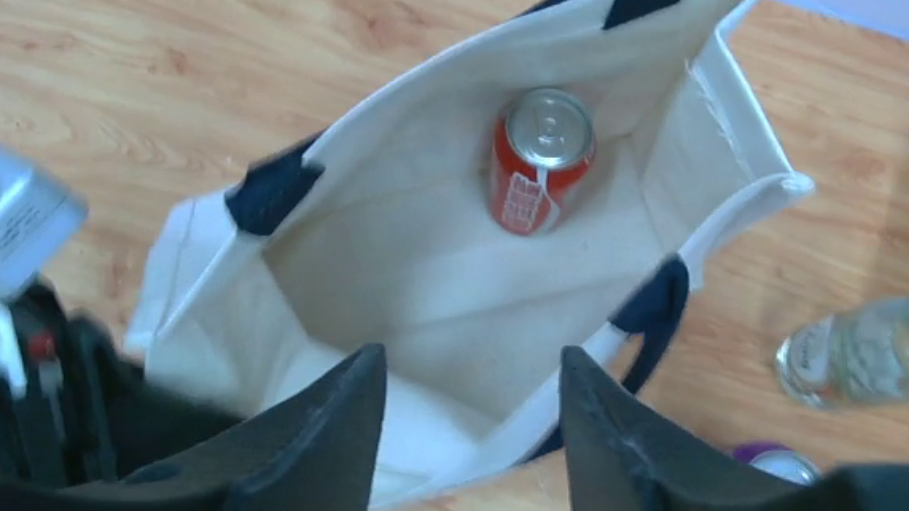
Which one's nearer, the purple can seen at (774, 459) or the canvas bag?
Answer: purple can
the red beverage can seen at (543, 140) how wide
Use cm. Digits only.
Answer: 5.8
